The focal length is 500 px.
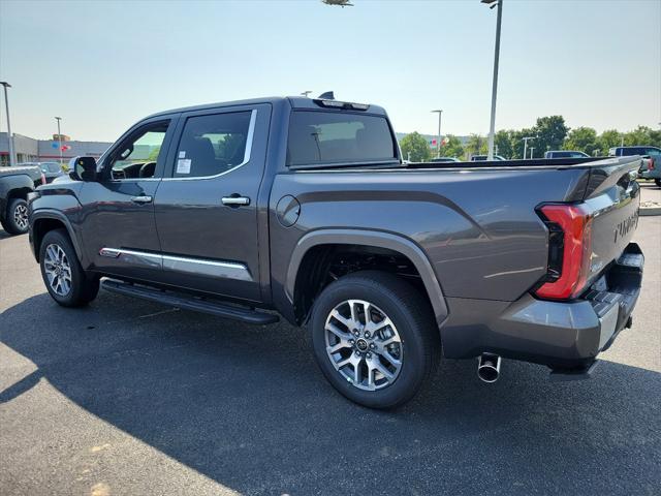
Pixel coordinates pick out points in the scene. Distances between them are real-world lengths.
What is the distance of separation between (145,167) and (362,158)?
193cm

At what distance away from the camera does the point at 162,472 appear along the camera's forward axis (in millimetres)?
2510

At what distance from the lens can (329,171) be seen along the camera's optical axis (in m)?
3.29

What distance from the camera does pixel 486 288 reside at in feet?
8.25

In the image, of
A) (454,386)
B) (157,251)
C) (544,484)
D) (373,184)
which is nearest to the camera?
(544,484)

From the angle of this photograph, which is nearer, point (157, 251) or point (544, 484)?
point (544, 484)

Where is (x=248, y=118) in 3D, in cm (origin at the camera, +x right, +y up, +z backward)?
(-60, 95, -369)

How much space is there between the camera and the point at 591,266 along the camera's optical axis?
2447mm

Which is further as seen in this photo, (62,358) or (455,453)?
(62,358)

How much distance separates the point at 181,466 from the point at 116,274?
2.61 metres

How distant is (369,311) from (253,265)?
0.95 meters

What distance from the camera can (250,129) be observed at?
3.63 metres

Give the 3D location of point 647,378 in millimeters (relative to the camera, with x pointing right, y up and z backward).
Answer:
(2175, -897, -3449)

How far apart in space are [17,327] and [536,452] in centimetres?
457

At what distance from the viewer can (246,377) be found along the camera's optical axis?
3586 mm

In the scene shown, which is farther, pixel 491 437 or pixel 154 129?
pixel 154 129

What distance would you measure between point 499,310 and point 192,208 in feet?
7.72

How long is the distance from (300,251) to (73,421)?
5.57ft

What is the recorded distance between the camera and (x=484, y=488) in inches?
92.1

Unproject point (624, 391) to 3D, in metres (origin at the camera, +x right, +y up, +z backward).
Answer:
(1.92, -0.93, -3.28)

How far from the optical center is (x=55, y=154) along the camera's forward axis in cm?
6750

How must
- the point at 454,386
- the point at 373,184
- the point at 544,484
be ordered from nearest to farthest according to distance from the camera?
the point at 544,484
the point at 373,184
the point at 454,386

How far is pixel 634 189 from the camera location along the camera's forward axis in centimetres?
331
